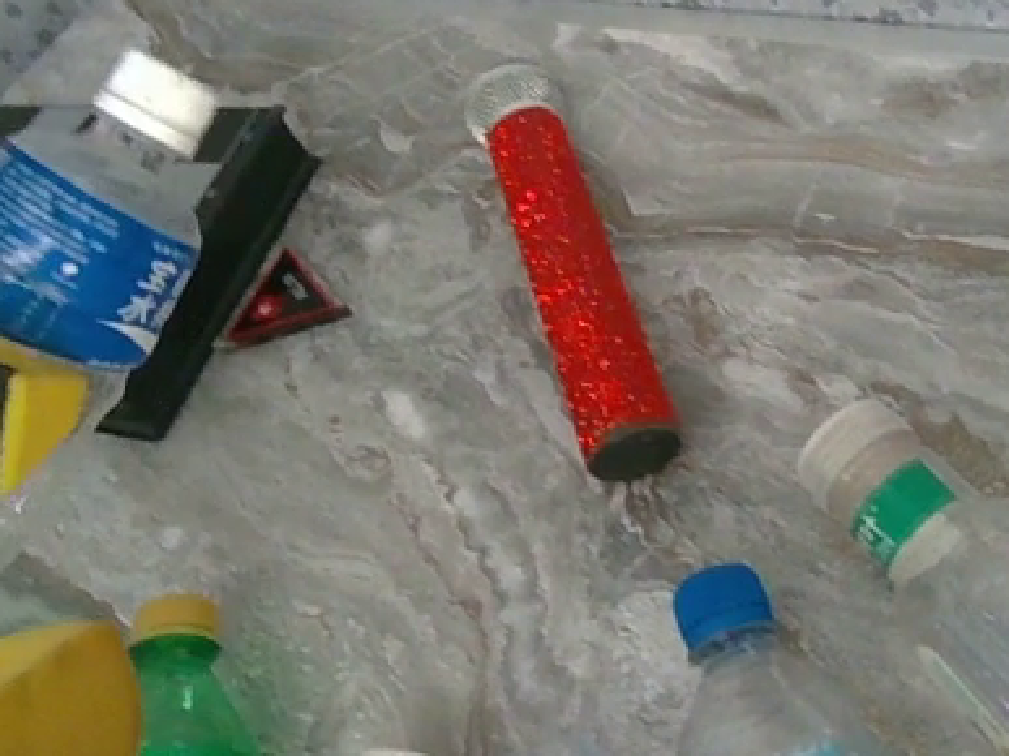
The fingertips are 26.3 cm off the work surface.
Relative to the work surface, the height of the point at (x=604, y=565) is 0.0 cm.
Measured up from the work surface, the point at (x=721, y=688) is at 4.1 cm.
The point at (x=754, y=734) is 5.2 cm above the work surface.
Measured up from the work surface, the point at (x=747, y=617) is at 4.0 cm.
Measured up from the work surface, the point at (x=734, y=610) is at 4.1 cm.
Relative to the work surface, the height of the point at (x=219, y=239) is 3.2 cm.
